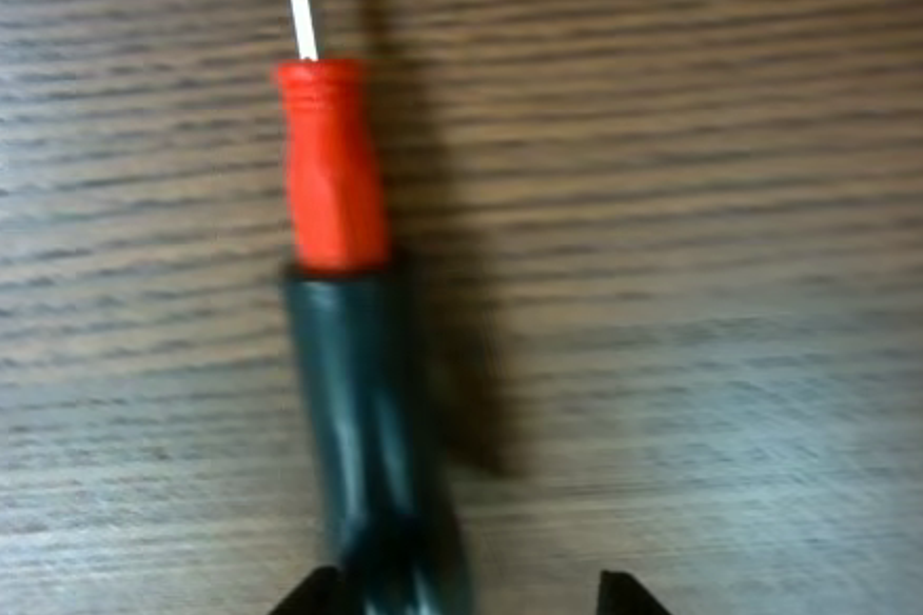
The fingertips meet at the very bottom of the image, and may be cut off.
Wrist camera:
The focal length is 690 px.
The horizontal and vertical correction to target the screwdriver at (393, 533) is 1.1 centimetres left and 0.7 centimetres up.
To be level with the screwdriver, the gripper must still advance 0.5 centimetres.
